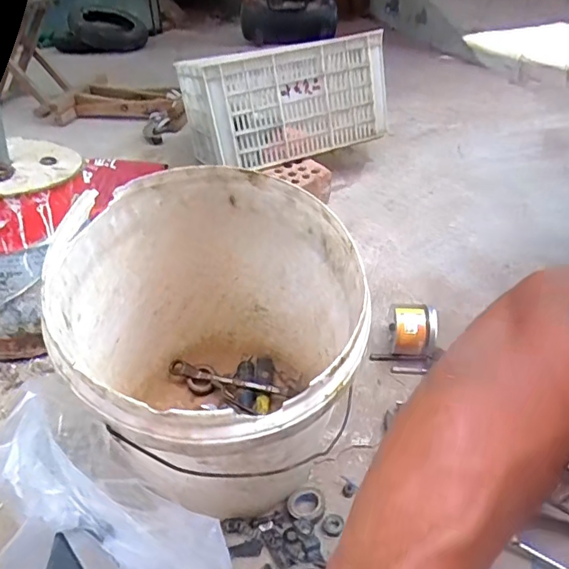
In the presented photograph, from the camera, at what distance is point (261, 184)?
1.890 ft

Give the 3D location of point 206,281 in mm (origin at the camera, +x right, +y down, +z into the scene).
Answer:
(-108, -5, 697)

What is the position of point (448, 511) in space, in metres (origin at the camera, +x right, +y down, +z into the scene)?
(0.065, 0.090, 0.199)

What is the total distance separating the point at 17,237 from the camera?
806 millimetres

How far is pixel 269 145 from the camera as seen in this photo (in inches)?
43.78

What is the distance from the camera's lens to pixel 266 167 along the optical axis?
3.653ft

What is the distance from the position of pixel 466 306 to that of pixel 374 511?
0.748m

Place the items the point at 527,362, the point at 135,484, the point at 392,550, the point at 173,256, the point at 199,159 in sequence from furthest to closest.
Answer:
the point at 199,159 > the point at 173,256 > the point at 135,484 > the point at 527,362 > the point at 392,550

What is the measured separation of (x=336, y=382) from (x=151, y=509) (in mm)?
218

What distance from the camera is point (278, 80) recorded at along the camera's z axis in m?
1.068

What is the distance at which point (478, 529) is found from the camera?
0.195m

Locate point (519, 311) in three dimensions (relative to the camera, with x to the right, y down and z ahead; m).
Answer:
(0.119, 0.013, 0.254)

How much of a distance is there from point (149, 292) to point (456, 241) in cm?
66.0

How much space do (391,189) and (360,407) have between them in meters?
0.604

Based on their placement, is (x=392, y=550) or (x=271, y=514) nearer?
(x=392, y=550)

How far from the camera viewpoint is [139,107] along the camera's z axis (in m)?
1.502

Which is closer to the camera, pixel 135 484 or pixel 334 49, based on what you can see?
pixel 135 484

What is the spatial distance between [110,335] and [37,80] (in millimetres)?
1345

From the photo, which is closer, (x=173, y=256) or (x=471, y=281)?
(x=173, y=256)

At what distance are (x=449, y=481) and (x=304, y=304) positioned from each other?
1.499ft

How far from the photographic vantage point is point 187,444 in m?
0.394

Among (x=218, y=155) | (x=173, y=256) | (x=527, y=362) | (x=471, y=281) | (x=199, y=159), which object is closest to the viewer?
(x=527, y=362)

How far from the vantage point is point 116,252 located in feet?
1.914
